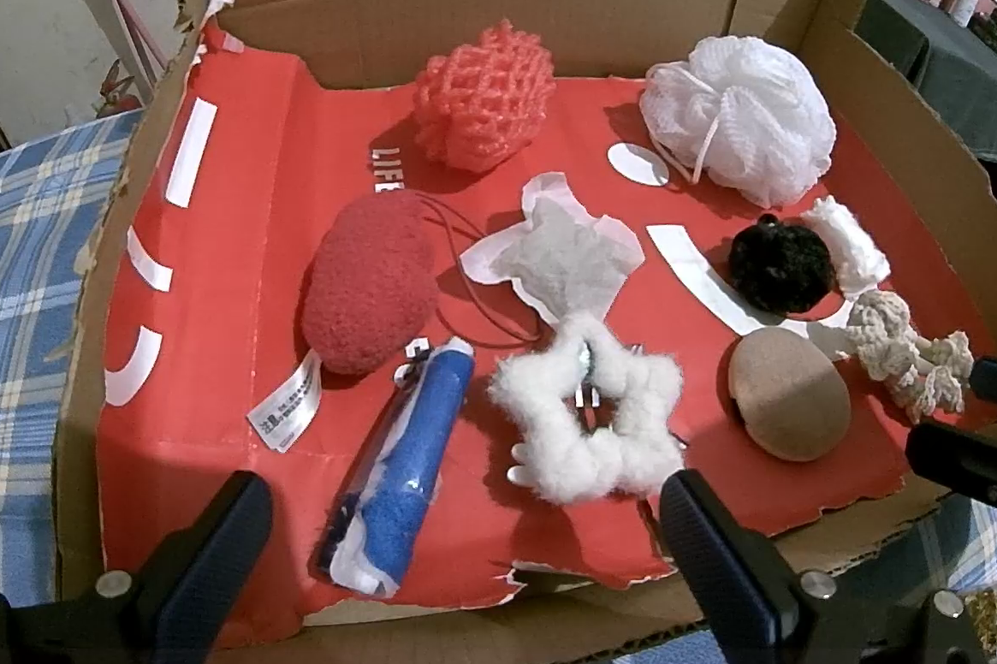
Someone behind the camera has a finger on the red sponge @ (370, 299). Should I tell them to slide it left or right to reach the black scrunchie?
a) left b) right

b

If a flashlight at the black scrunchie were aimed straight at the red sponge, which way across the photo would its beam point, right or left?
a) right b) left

b

